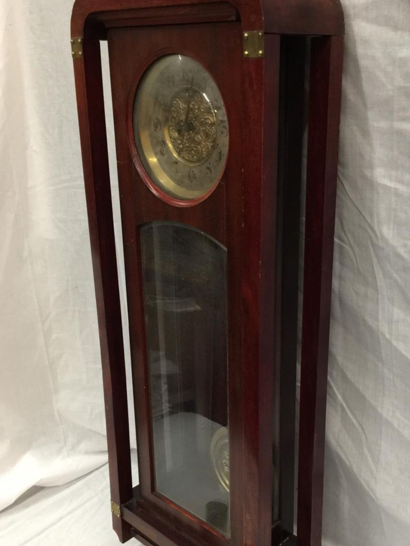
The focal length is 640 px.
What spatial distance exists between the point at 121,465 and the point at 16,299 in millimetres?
426

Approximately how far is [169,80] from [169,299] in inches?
12.9

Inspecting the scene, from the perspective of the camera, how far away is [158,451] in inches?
44.5

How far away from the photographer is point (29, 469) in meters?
1.40

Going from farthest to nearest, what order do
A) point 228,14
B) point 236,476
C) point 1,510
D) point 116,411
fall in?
1. point 1,510
2. point 116,411
3. point 236,476
4. point 228,14

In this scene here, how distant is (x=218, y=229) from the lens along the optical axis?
2.82ft

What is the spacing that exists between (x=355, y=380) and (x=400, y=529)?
0.28 meters

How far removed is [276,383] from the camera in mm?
959

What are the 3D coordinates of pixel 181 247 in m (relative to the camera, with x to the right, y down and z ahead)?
(-0.03, -0.04, 0.95)

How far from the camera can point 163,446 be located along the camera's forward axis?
1121 millimetres

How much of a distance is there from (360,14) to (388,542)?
85cm

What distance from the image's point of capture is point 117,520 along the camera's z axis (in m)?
1.18

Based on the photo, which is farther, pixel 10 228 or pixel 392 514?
pixel 10 228

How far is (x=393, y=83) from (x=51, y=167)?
707 millimetres

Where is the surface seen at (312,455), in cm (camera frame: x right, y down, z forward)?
(17, 29, 99)

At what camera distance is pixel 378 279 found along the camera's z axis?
94cm

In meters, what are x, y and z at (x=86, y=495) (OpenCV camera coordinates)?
(-0.26, 0.48, 1.37)

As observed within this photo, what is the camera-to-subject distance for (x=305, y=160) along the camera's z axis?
0.93m

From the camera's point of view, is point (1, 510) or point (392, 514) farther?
point (1, 510)

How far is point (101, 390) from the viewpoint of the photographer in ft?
4.70

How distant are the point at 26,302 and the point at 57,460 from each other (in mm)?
371

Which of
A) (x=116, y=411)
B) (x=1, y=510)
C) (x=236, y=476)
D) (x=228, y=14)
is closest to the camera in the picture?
(x=228, y=14)

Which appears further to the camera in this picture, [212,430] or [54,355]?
[54,355]
